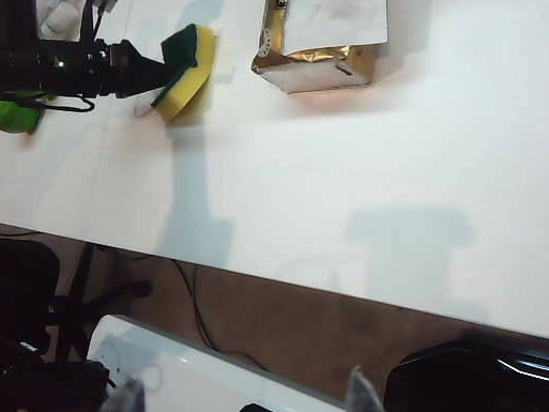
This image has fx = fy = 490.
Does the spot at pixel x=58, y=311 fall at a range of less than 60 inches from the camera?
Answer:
no
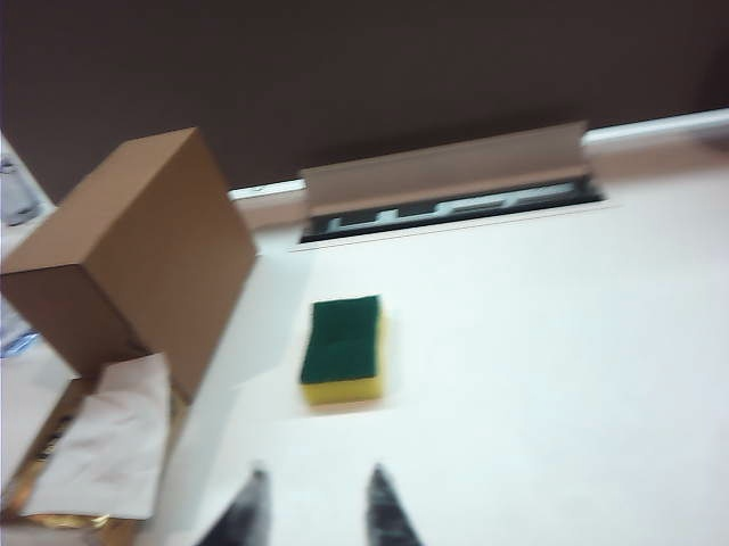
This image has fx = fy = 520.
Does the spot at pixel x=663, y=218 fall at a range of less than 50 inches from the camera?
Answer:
yes
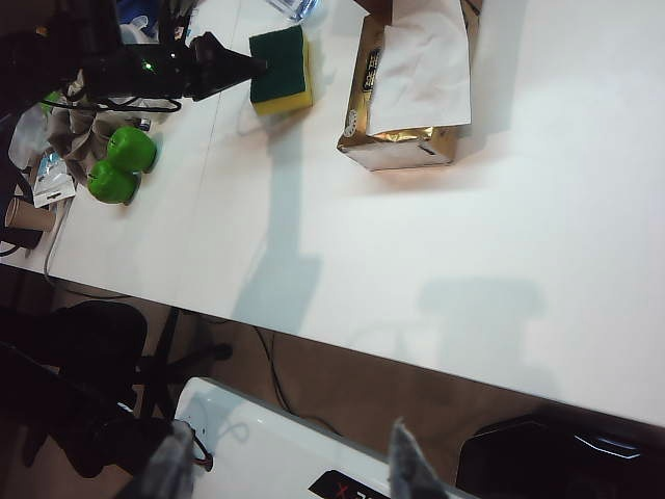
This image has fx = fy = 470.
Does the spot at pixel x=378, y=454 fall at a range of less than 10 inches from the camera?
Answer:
no
